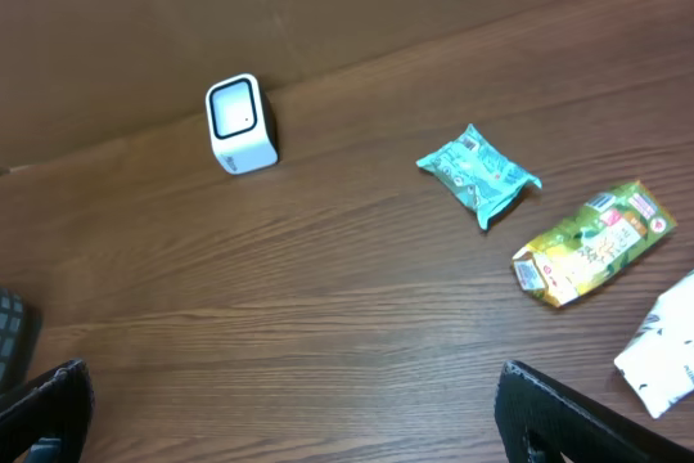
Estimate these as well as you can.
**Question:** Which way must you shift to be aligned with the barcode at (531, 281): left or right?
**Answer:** right

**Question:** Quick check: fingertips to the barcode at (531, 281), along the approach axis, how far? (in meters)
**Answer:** ~0.287m

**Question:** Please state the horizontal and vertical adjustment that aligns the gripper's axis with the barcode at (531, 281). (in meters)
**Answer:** 0.238m to the right, then 0.149m down

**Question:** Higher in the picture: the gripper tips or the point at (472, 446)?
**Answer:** the gripper tips

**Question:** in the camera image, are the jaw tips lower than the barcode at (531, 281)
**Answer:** yes

